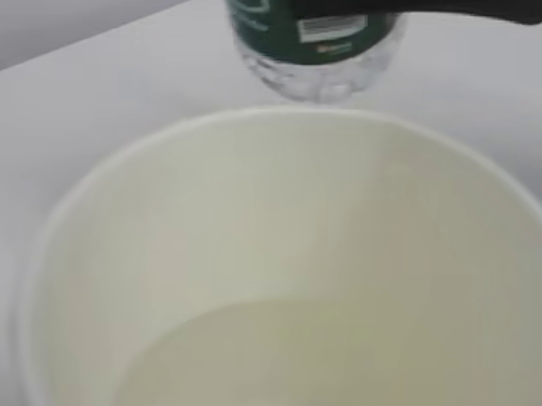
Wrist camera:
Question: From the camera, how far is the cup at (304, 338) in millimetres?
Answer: 139

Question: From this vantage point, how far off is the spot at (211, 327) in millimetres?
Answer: 132

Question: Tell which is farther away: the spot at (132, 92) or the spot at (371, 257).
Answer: spot at (132, 92)

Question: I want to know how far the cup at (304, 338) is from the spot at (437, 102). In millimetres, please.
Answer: 338

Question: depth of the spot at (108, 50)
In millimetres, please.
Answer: 473

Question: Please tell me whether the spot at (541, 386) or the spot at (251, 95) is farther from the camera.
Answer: spot at (251, 95)

